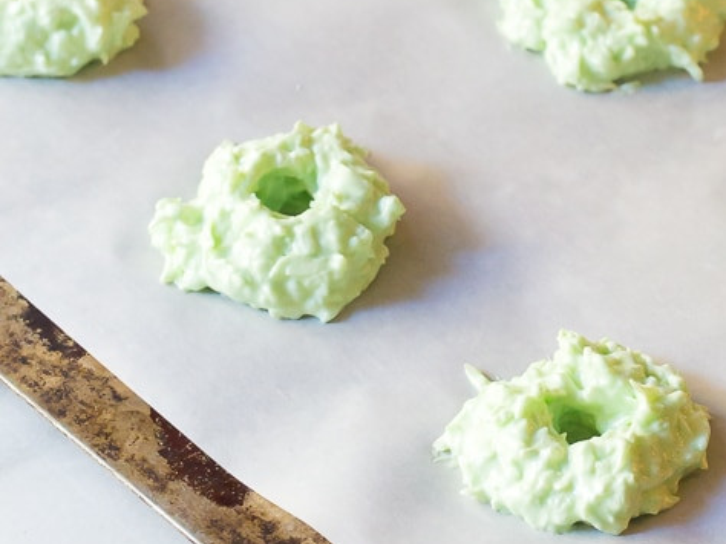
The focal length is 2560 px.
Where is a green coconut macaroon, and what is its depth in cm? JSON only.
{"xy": [578, 439], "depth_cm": 56.0}
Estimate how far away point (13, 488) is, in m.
0.549
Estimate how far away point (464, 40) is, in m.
0.633
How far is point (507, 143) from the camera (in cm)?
61.1
